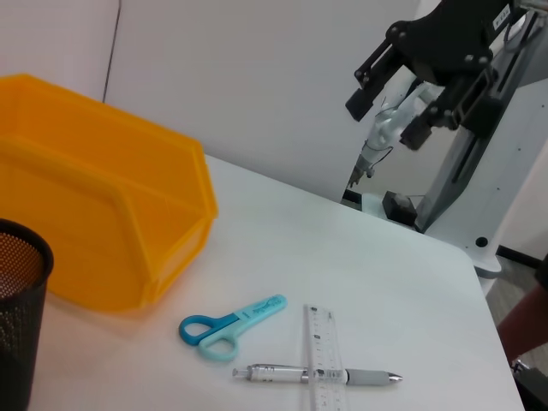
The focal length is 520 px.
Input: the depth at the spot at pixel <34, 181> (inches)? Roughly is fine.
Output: 15 inches
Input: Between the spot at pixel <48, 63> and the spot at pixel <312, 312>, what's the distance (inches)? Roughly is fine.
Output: 17 inches
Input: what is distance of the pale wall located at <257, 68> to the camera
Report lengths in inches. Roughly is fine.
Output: 30 inches
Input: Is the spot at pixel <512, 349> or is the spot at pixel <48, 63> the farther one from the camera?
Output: the spot at pixel <512, 349>
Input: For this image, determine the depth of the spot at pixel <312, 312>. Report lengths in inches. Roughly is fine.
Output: 20 inches
